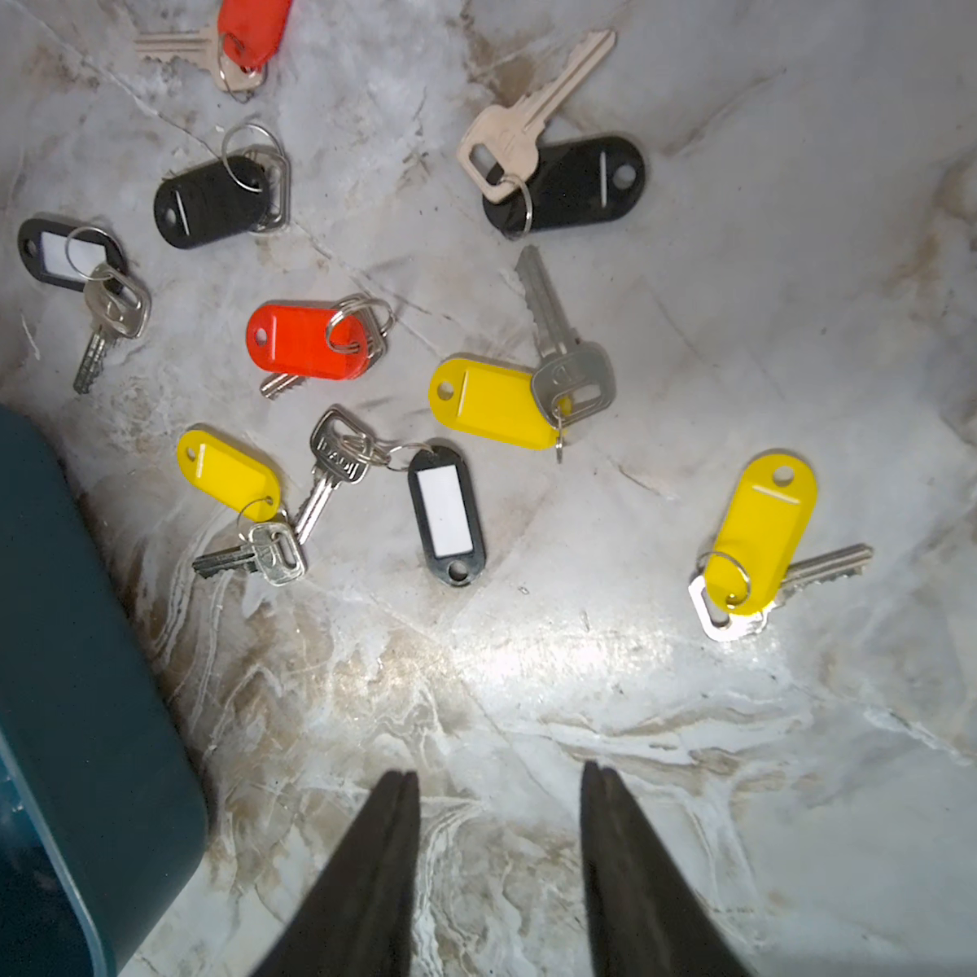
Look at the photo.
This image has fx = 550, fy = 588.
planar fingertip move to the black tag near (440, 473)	23 mm left; 6 mm up
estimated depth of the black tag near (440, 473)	191 mm
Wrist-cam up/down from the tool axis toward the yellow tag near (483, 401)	up
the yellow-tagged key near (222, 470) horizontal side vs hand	left
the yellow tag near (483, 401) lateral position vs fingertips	8 mm left
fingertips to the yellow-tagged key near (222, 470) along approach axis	129 mm
